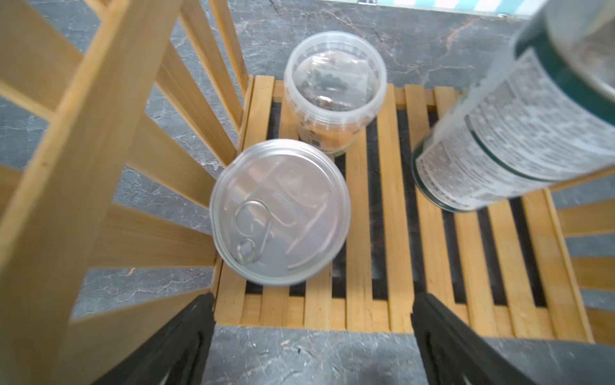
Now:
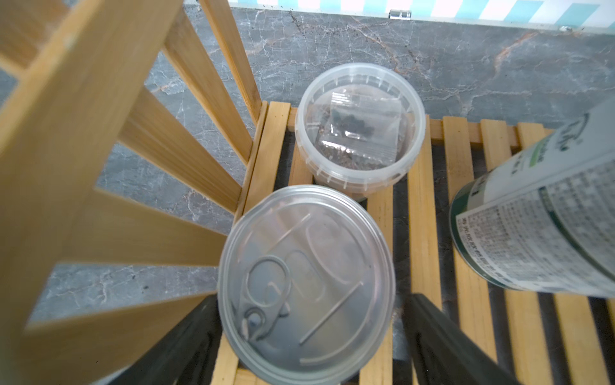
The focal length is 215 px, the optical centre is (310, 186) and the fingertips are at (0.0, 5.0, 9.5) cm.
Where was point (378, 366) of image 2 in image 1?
[360, 284]
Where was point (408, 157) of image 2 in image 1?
[375, 102]
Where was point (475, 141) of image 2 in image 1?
[431, 104]
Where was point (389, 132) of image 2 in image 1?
[360, 86]
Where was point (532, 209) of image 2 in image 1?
[462, 133]
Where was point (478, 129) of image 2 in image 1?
[433, 94]
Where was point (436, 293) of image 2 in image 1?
[403, 225]
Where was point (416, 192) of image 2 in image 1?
[385, 147]
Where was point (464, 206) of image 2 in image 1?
[421, 151]
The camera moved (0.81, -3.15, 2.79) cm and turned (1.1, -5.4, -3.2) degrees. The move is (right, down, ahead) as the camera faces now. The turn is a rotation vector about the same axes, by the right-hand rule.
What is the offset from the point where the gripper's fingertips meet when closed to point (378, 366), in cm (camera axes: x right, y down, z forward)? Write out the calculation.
Match in image 1: (360, 284)
Lens distortion: small
Corrected for the turn = (360, 284) rotated by (-1.1, 5.4, 3.2) degrees = (377, 295)
Parallax in y = 295 - 366 = -71 px
Pixels from centre = 295 - 186 = 109 px
Depth = (focal length * move down - pixels from centre * move ahead) / parallax = (215 * (-3.15) - 109 * 2.79) / (-71) = (-677.25 - 304.11) / (-71) = -981.36 / (-71) = 13.8 cm
Right of the camera ~ 4.3 cm
Down from the camera ~ 10.8 cm
Offset = (right, down, depth) - fingertips = (4.3, 10.8, 13.8) - (0.0, 5.0, 9.5) = (4.3, 5.8, 4.3) cm
Between the fingers? no
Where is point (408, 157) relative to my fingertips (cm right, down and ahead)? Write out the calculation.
Match in image 1: (375, 102)
Lens distortion: small, but non-square pixels can throw off triangulation
Depth ~ 10.6 cm
Right of the camera = (x - centre x) * depth / focal length = (408 - 310) * 10.6 / 215 = 4.8 cm
Down from the camera = (y - centre y) * depth / focal length = (157 - 186) * 10.6 / 215 = -1.4 cm
Offset = (right, down, depth) - fingertips = (4.8, -1.4, 10.6) - (0.0, 5.0, 9.5) = (4.8, -6.4, 1.1) cm
Between the fingers? no
